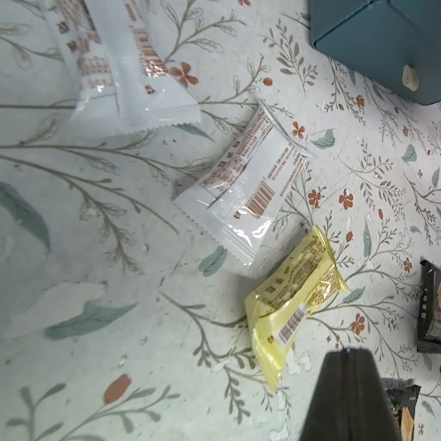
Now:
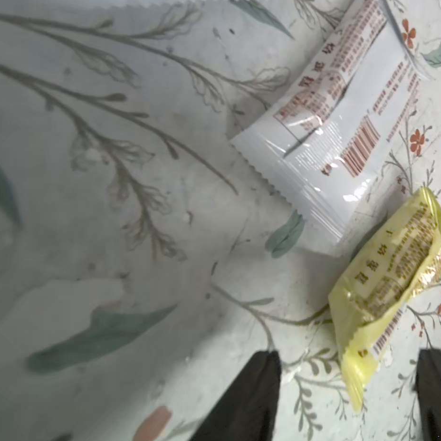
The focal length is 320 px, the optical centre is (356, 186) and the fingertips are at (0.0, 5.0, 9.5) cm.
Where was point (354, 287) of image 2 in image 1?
[263, 293]
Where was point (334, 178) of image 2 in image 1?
[243, 220]
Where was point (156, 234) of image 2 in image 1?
[125, 258]
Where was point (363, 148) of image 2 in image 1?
[262, 201]
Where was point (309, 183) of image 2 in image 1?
[225, 224]
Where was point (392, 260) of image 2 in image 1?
[291, 274]
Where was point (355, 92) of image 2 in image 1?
[253, 167]
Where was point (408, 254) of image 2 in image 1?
[302, 269]
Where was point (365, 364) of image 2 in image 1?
[275, 351]
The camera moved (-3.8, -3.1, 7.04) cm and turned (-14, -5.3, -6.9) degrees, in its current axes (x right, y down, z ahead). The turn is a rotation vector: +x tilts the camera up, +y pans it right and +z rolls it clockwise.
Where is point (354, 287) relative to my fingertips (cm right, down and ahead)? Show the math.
Match in image 1: (263, 293)
Lens distortion: small
With the camera's turn undone = (263, 293) rotated by (14, 5.3, 6.9) degrees = (291, 201)
Parallax in y = 201 − 287 = -86 px
Pixels from centre = 201 − 186 = 15 px
Depth = (focal length × move down − pixels from centre × move ahead) ÷ parallax = (320 × (-3.1) − 15 × 7.04) ÷ (-86) = (-992 − 105.6) ÷ (-86) = -1097.6 ÷ (-86) = 12.8 cm
Right of the camera ≈ -0.1 cm
Down from the camera ≈ 3.8 cm
Offset = (right, down, depth) − fingertips = (-0.1, 3.8, 12.8) − (0.0, 5.0, 9.5) = (-0.1, -1.2, 3.3) cm
Is that point where the fingertips would close? no
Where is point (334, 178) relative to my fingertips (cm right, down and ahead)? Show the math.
Match in image 1: (243, 220)
Lens distortion: small
With the camera's turn undone = (243, 220) rotated by (14, 5.3, 6.9) degrees = (276, 130)
Parallax in x = 276 − 334 = -58 px
Pixels from centre = 276 − 356 = -80 px
Depth = (focal length × move right − pixels from centre × move ahead) ÷ parallax = (320 × (-3.8) − (-80) × 7.04) ÷ (-58) = (-1216 − (-563.2)) ÷ (-58) = -652.8 ÷ (-58) = 11.3 cm
Right of the camera = (x − centre x) × depth ÷ focal length = (334 − 356) × 11.3 ÷ 320 = -0.8 cm
Down from the camera = (y − centre y) × depth ÷ focal length = (178 − 186) × 11.3 ÷ 320 = -0.3 cm
Offset = (right, down, depth) − fingertips = (-0.8, -0.3, 11.3) − (0.0, 5.0, 9.5) = (-0.8, -5.3, 1.8) cm
Is that point where the fingertips would close? no
